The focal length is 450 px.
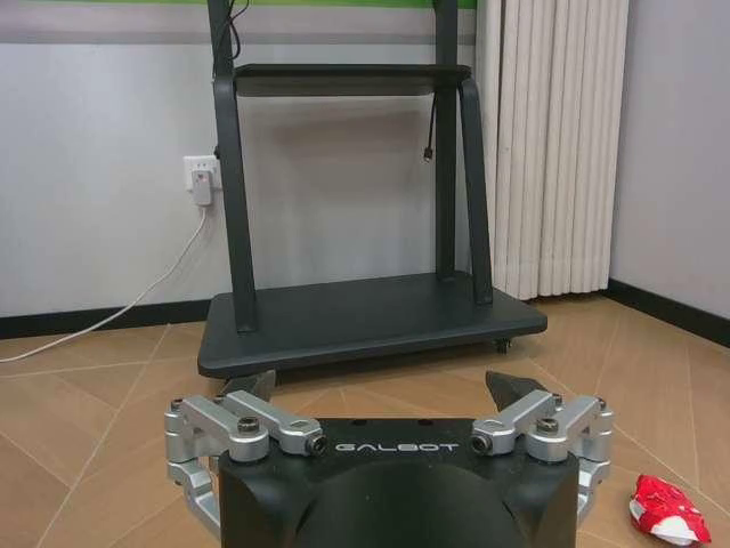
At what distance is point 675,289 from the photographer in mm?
1073

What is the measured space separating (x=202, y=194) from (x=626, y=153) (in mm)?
1109

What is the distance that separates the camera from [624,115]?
3.796 ft

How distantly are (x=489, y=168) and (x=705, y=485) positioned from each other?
780 mm

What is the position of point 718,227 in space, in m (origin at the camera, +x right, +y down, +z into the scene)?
(0.785, -0.109, 0.959)

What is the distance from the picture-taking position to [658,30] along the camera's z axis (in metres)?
1.038

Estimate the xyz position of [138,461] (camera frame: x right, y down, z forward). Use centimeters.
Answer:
(-32.6, 27.2, 65.3)

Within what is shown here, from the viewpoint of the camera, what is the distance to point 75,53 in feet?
3.300

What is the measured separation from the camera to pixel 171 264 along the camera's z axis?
116.4cm

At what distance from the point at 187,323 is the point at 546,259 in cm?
98.7

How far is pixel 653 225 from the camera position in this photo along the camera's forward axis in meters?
1.117

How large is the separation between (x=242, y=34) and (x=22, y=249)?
29.75 inches

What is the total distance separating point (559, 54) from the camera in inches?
42.10

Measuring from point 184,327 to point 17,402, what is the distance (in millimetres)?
401

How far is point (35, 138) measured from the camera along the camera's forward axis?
3.394 ft

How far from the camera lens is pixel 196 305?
3.944ft

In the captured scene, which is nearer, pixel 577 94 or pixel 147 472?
pixel 147 472

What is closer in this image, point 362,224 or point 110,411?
point 110,411

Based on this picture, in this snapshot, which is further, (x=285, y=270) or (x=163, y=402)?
(x=285, y=270)

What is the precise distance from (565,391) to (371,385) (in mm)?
348

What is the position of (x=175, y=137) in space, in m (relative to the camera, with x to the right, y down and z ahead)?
(-0.452, -0.346, 1.090)

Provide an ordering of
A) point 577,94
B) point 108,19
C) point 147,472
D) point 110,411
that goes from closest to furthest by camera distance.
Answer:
point 147,472 < point 110,411 < point 108,19 < point 577,94

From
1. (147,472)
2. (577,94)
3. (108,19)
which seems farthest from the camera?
(577,94)
